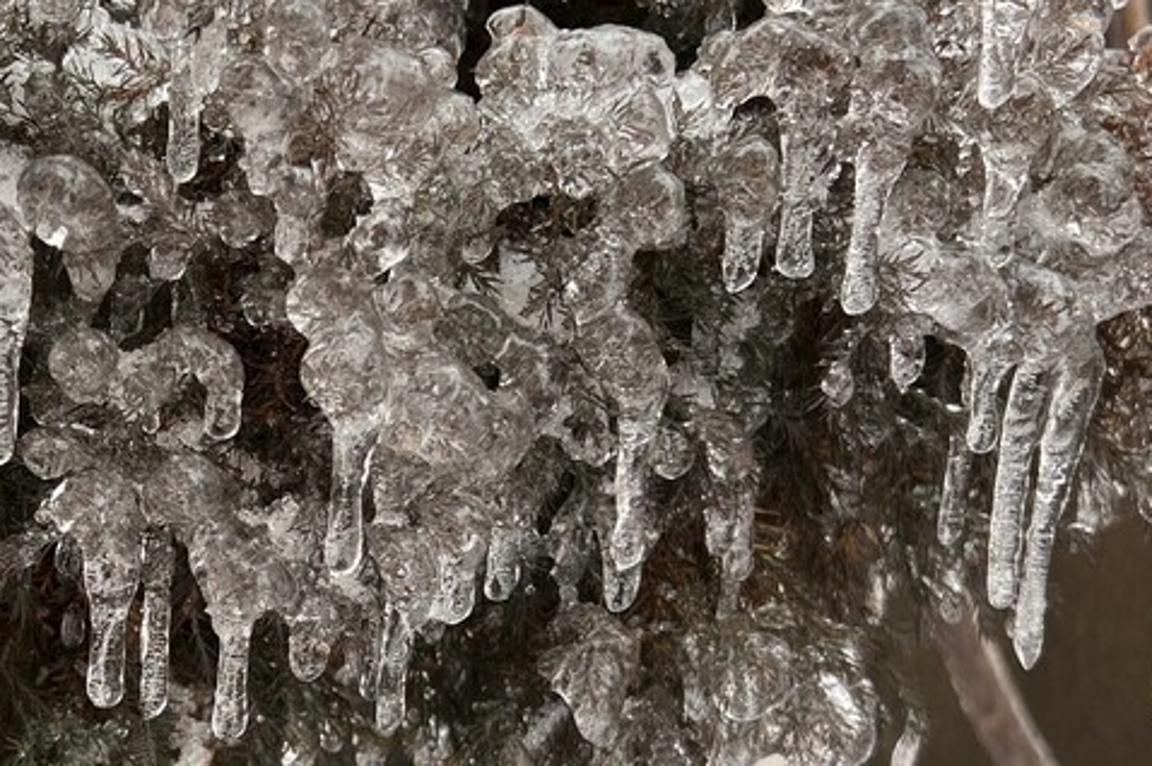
Prompt: distance the icicle at 1049,502 and point 138,75
(in inches) Answer in JSON.
Response: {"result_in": 9.4}

Prompt: How far into the scene is point 136,222, counting from the camera in inches? Answer in JSON.
Response: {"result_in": 26.6}

Prompt: Quick one: depth of the icicle at 1049,502 in inches? Answer in JSON.
Response: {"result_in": 27.1}

Prompt: From this vantage point, how far off is point 972,225 in inches? Answer in JSON.
Response: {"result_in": 26.3}

Prompt: I'd like the distance from the camera to point 825,95. (in inches) Answer in JSON.
Response: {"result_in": 25.9}

Prompt: Range to point 138,75 in inches? Answer in JSON.
Response: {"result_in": 26.4}

